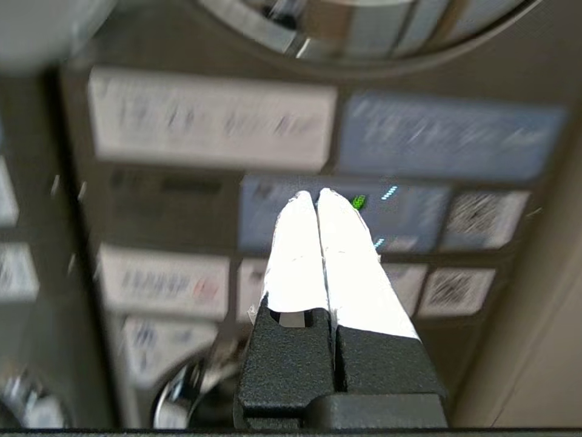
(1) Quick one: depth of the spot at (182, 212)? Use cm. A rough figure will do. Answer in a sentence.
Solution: From where the picture was taken, the spot at (182, 212) is about 52 cm away.
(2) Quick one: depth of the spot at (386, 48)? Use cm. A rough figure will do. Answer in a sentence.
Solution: From where the picture was taken, the spot at (386, 48) is about 43 cm away.
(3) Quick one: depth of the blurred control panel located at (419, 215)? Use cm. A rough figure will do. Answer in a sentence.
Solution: From where the picture was taken, the blurred control panel located at (419, 215) is about 54 cm away.
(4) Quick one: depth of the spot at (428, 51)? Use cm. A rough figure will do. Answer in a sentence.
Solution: From where the picture was taken, the spot at (428, 51) is about 44 cm away.
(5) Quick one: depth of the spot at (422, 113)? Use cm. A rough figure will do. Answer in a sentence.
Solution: From where the picture was taken, the spot at (422, 113) is about 47 cm away.
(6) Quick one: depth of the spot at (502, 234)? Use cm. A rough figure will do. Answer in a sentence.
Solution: From where the picture was taken, the spot at (502, 234) is about 58 cm away.
